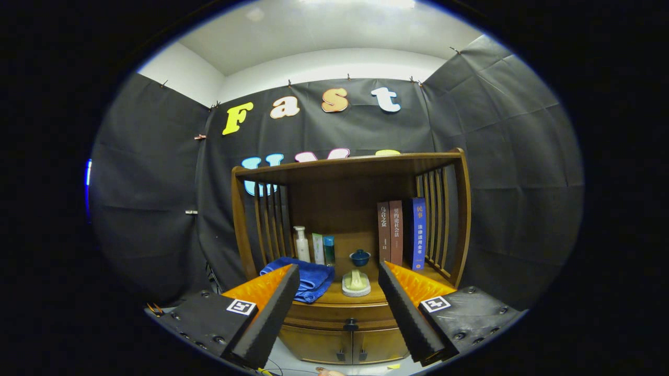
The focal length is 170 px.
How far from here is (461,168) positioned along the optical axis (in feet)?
1.04

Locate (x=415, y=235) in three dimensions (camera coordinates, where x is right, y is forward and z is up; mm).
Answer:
(237, 475, -144)

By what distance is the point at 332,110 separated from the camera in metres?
1.07

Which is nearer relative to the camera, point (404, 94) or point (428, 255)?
point (428, 255)

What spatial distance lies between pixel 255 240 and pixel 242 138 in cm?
85.4

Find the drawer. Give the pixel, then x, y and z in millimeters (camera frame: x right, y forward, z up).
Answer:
[339,313], at (4, 318, -330)

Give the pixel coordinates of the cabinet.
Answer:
(345, 347)

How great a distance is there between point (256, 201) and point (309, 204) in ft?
0.90

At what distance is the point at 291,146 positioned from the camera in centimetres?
106.6

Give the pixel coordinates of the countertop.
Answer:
(360, 300)

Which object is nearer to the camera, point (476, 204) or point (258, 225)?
point (258, 225)

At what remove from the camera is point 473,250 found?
0.71m

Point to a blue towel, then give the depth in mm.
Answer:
(308,279), 385 mm

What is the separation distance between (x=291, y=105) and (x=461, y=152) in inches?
47.02

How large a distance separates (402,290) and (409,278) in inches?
0.72

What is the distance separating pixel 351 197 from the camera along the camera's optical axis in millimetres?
689

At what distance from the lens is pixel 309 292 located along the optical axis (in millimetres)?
355

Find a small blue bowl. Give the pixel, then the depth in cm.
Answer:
(360, 257), 55.8 cm

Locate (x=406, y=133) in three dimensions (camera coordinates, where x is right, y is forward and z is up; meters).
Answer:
(0.465, 1.029, 0.476)

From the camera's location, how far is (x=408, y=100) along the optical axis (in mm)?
1039

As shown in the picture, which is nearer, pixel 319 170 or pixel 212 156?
pixel 319 170

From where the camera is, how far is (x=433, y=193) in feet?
1.62
